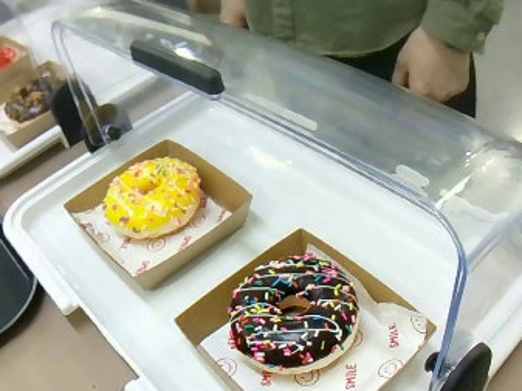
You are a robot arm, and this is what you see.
Prompt: Would the sprinkled chocolate donut at x=293, y=312 go between two walls 7 inches apart? Reply YES or NO.
Response: YES

Prompt: Width across the yellow donut at x=155, y=196, please. (in inches)
Response: Width-wise, the yellow donut at x=155, y=196 comes in at 3.5 inches.

Prompt: Which is more close to camera, the sprinkled chocolate donut at x=293, y=312 or the yellow donut at x=155, y=196?
Response: Between the yellow donut at x=155, y=196 and the sprinkled chocolate donut at x=293, y=312, the nearer to the camera turns out to be the sprinkled chocolate donut.

